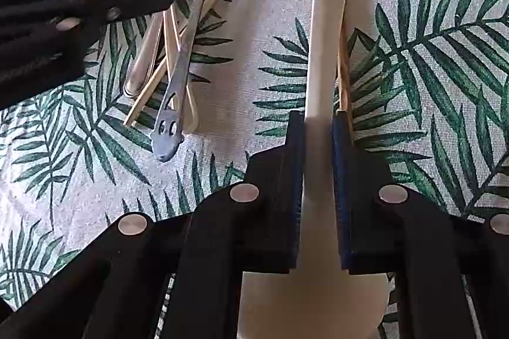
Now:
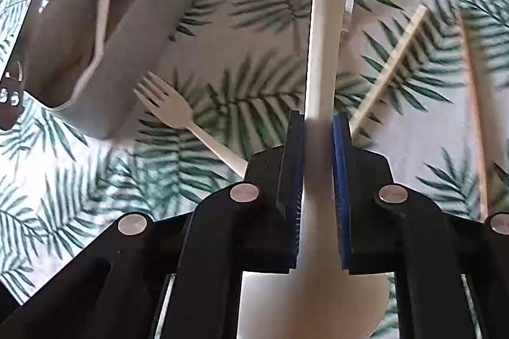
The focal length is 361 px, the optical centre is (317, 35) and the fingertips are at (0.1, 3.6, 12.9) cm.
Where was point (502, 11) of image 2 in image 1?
out of view
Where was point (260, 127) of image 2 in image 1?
[127, 26]
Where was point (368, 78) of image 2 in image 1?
out of view
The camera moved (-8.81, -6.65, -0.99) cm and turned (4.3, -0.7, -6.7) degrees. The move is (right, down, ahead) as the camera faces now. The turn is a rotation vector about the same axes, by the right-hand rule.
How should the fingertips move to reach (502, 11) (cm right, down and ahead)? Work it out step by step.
Match in image 1: out of view, so can't triangulate
Depth by eye: about 26.2 cm
Right of the camera: about 14.8 cm
Down from the camera: about -1.9 cm
From the fingertips = (right, down, depth) - fingertips = (14.8, -1.9, 26.2) - (0.1, 3.6, 12.9) = (14.7, -5.5, 13.3) cm
Between the fingers? no
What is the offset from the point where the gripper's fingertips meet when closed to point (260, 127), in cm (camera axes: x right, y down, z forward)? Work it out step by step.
Match in image 1: (127, 26)
Lens distortion: too large to triangulate
Depth by eye: about 23.4 cm
Right of the camera: about -3.8 cm
Down from the camera: about 6.2 cm
From the fingertips = (right, down, depth) - fingertips = (-3.8, 6.2, 23.4) - (0.1, 3.6, 12.9) = (-3.9, 2.6, 10.5) cm
Between the fingers? no
